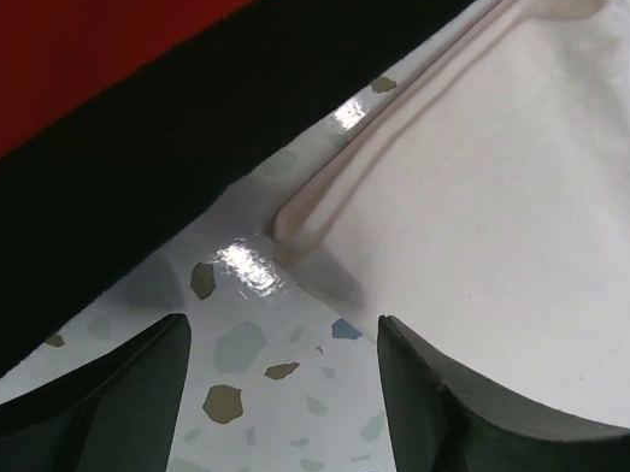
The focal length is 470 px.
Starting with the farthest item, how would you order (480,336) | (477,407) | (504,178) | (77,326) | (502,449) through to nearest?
(480,336), (504,178), (77,326), (477,407), (502,449)

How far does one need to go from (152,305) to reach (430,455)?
0.100 m

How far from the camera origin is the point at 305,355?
0.181 m

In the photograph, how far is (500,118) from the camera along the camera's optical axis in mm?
158

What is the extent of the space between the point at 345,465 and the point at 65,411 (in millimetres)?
175

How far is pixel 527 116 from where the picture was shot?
0.161 m

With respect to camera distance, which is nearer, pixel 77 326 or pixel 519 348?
pixel 77 326

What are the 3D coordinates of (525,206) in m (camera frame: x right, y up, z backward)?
(0.080, 0.011, -0.179)

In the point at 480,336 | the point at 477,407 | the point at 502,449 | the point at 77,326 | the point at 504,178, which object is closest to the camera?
the point at 502,449

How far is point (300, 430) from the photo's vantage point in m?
0.199

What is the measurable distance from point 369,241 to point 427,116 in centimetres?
4.6

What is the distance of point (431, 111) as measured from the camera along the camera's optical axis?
150 millimetres

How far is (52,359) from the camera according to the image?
14.9 centimetres

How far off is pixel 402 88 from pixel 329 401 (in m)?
0.128

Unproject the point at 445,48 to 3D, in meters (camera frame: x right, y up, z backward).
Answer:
(0.039, 0.056, -0.142)

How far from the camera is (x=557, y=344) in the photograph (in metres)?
0.226

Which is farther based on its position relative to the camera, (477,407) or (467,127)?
(467,127)

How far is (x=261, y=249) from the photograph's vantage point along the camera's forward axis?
6.07 inches

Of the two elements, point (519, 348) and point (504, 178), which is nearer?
point (504, 178)

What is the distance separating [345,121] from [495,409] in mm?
94

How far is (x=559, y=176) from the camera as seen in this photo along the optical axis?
0.177 metres

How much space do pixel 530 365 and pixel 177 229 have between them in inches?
8.10

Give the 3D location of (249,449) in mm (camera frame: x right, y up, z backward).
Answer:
(-28, -91, -196)
